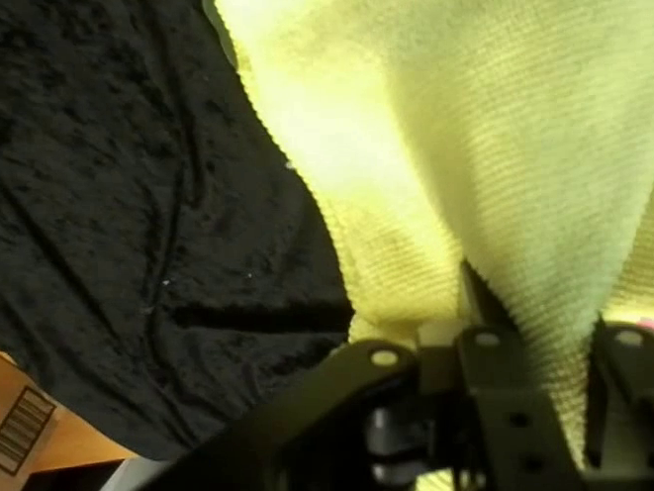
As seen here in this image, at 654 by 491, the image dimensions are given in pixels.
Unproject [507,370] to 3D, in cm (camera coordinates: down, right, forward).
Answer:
(2.0, 2.9, 11.7)

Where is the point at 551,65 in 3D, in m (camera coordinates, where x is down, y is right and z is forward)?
(-0.033, 0.042, 0.130)

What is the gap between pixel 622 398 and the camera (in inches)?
4.63

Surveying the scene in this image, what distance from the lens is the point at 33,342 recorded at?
69.2 centimetres

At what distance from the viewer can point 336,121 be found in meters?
0.159

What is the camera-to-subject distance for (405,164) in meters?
0.152

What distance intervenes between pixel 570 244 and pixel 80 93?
1.271ft

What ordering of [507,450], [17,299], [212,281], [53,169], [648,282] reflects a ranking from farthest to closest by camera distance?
1. [17,299]
2. [212,281]
3. [53,169]
4. [648,282]
5. [507,450]

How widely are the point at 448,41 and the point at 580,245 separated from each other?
0.156 ft

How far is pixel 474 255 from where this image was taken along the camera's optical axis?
0.142 metres

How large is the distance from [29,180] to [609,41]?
0.479m

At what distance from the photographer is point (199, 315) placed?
593 mm

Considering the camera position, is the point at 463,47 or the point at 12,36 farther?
the point at 12,36

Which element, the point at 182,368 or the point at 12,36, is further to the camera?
the point at 182,368

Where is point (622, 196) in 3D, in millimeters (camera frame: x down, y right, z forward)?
(-9, 57, 135)

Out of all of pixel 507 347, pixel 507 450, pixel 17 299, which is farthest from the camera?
pixel 17 299

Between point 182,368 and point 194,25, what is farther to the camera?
point 182,368

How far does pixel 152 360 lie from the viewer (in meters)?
0.665

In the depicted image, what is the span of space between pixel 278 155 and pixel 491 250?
318 mm

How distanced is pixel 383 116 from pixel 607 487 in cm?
8.7

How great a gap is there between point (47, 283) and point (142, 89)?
0.249 meters

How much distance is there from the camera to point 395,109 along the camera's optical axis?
0.150 metres

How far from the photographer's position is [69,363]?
2.318ft
